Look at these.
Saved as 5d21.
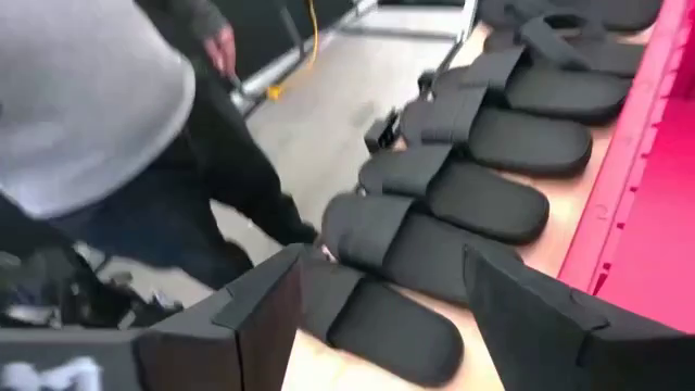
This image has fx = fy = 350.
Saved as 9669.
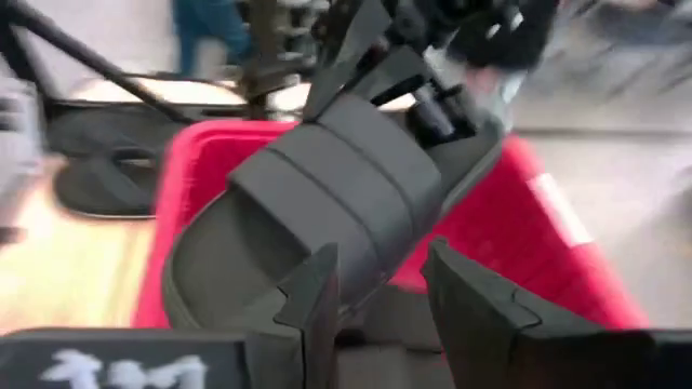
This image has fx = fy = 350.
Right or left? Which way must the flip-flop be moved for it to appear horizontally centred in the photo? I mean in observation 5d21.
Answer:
left
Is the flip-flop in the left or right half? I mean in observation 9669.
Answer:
left
